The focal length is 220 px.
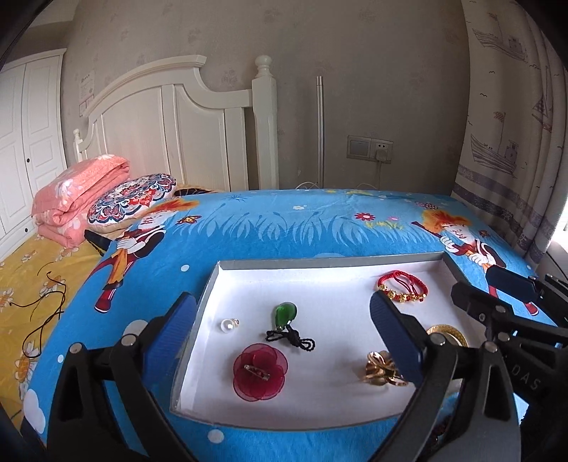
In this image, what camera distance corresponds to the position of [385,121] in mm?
667

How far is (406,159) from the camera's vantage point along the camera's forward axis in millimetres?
714

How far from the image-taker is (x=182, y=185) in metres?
0.912

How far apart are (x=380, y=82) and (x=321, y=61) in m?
0.227

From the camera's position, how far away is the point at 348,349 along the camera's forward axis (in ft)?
0.564

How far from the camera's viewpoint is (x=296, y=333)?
0.181 m

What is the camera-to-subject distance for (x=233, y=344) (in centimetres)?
18.0

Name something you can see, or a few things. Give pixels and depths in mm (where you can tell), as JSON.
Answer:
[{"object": "patterned cushion", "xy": [131, 197], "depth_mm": 574}, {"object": "white shallow box", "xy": [220, 281], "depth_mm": 232}, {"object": "black cord", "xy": [293, 338]}, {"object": "gold flower ring", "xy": [382, 368]}, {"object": "red-and-gold bead bracelet", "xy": [403, 287]}, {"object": "pearl", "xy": [227, 324], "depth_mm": 191}]

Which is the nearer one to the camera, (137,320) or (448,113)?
(137,320)

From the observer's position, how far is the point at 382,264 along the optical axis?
24.3cm

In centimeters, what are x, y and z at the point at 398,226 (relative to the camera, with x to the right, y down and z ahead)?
(21.1, -1.3, 36.0)

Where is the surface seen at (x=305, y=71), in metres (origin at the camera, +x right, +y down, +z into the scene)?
(0.080, -0.591, 0.638)

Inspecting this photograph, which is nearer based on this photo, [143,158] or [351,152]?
[351,152]

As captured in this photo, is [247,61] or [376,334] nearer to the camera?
[376,334]

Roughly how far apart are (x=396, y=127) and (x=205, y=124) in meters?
0.750

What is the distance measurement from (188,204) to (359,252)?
0.357m

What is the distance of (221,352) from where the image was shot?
0.172 m

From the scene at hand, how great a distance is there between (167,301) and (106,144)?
1.322m
